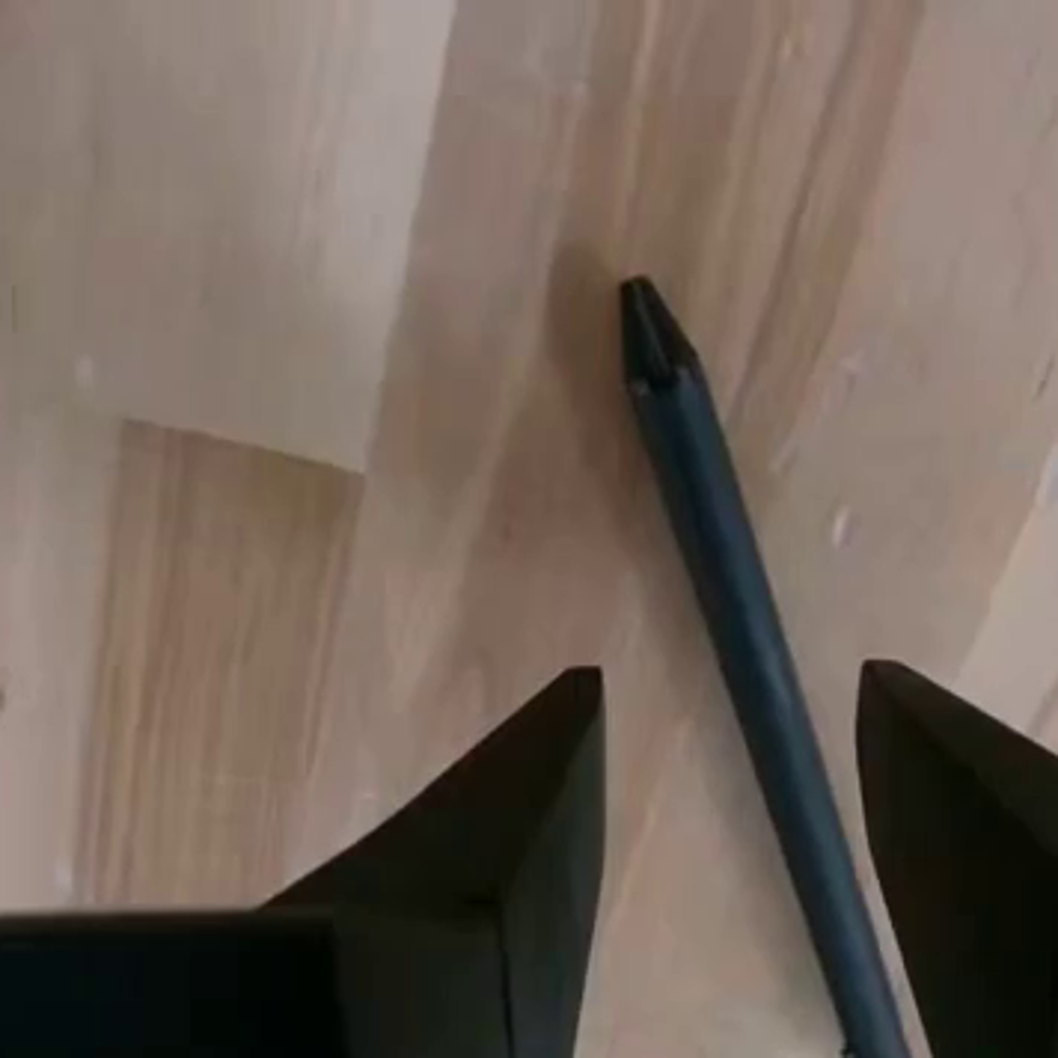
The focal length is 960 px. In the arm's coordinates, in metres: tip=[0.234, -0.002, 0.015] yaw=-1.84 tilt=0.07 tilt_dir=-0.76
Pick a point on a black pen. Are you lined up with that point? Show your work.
Black pen: at (741, 643)
Spot straight below the gripper: (708, 623)
Error right in the picture ≈ 0.005 m
Error up in the picture ≈ -0.003 m
Picture right, in the arm's axes = (cos(yaw), sin(yaw)) = (cos(-1.84), sin(-1.84)) = (-0.266, -0.964)
Picture up, in the arm's axes = (-sin(yaw), cos(yaw)) = (0.964, -0.266)
Move = error right × picture right + error up × picture up = 0.005 × (-0.266, -0.964) + (-0.003) × (0.964, -0.266) = (-0.004, -0.004) m
New position = tip + move = (0.234, -0.002) + (-0.004, -0.004) = (0.230, -0.006) m
Distance to move = √((-0.004)² + (-0.004)²) = 0.006 m
Lined up (within 0.02 m)? 0.006 < 0.02, so yes
